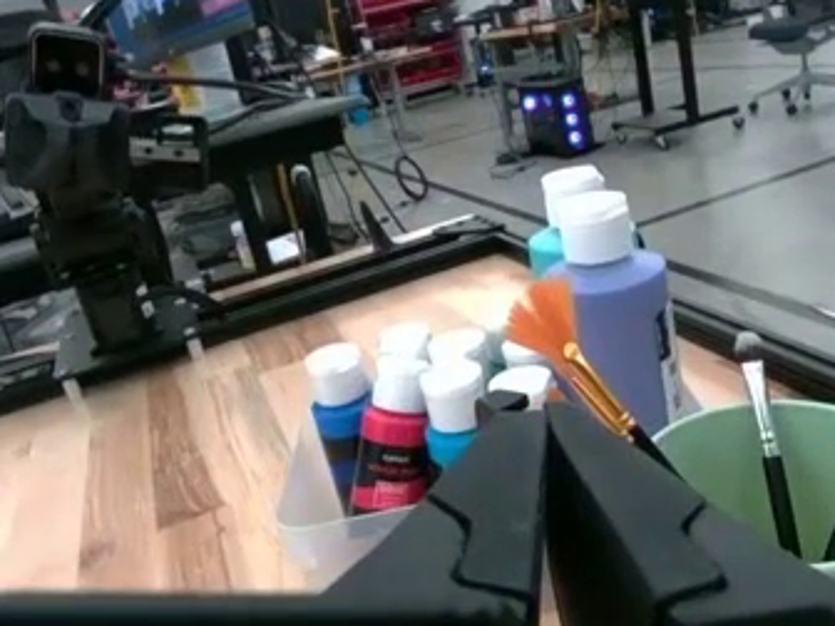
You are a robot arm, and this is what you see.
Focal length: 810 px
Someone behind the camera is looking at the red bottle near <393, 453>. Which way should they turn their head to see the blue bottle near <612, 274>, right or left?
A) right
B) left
A
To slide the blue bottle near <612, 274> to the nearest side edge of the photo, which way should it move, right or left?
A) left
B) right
B
